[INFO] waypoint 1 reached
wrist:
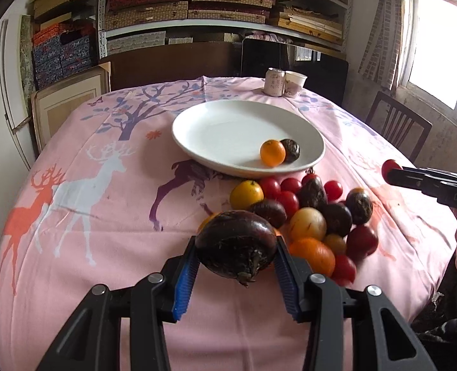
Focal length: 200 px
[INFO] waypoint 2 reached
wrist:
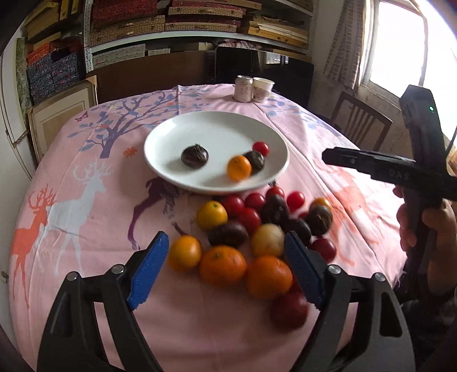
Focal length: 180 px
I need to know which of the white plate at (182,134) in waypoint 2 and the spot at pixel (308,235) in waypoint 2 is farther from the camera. The white plate at (182,134) in waypoint 2 lies farther out.
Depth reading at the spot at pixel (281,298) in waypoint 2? It's 13.4 cm away.
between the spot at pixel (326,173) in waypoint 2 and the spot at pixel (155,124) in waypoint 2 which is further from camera the spot at pixel (155,124) in waypoint 2
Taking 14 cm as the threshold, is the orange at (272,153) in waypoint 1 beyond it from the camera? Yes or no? Yes.
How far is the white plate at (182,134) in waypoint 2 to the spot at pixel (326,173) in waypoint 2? ~31.1 cm
